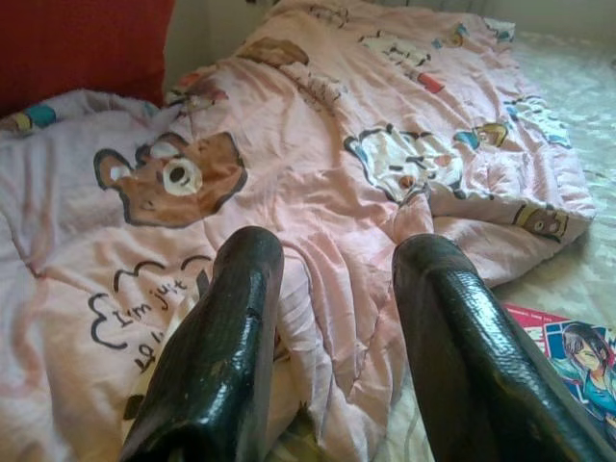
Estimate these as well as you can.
How far is the spot at pixel column 340, row 271 from where the picture was taken? Answer in a sentence. Answer: The z-distance from the camera to the spot at pixel column 340, row 271 is 362 millimeters.
I'd like the distance from the camera to the spot at pixel column 340, row 23. Answer in a sentence. Answer: By my estimate, the spot at pixel column 340, row 23 is 1057 millimeters from the camera.
Which one is farther, camera-wise: the spot at pixel column 304, row 21 or the spot at pixel column 78, row 249? Answer in a sentence. Answer: Depth comparison of the spot at pixel column 304, row 21 and the spot at pixel column 78, row 249: the farther is the spot at pixel column 304, row 21.
From where this photo was taken, how far away is the spot at pixel column 211, row 88? Answer in a sentence. Answer: The distance between the lens and the spot at pixel column 211, row 88 is 694 millimeters.
checking depth order, the spot at pixel column 558, row 208 or the spot at pixel column 201, row 106 nearer the camera? Answer in a sentence. Answer: Between the spot at pixel column 558, row 208 and the spot at pixel column 201, row 106, the lens is nearest to the spot at pixel column 558, row 208.
Estimate the distance that separates the spot at pixel column 340, row 23 and the spot at pixel column 340, row 271. Answer in a sentence. Answer: The real-world distance between the spot at pixel column 340, row 23 and the spot at pixel column 340, row 271 is approximately 928 millimeters.
If you measured straight from the spot at pixel column 211, row 88 to the spot at pixel column 201, row 106 with a ruler, what would you get? Answer in a sentence. Answer: The segment joining the spot at pixel column 211, row 88 and the spot at pixel column 201, row 106 has a length of 81 millimeters.
What's the straight distance from the spot at pixel column 304, row 21 over to the spot at pixel column 558, row 208? Answer in a sentence. Answer: The distance of the spot at pixel column 304, row 21 from the spot at pixel column 558, row 208 is about 846 millimeters.
